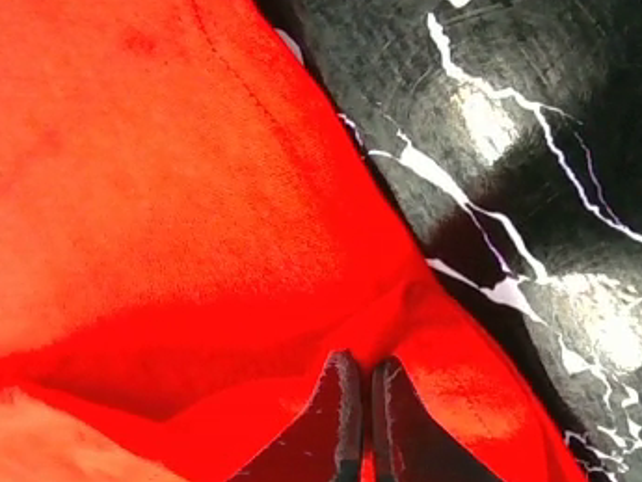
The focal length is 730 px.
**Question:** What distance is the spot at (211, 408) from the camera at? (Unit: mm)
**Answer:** 220

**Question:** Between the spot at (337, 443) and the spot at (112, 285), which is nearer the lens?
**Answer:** spot at (337, 443)

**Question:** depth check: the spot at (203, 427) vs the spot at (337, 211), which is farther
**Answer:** spot at (203, 427)

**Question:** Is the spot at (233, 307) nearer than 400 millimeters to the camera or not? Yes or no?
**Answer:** yes

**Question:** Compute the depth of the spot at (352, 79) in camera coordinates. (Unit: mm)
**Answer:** 147

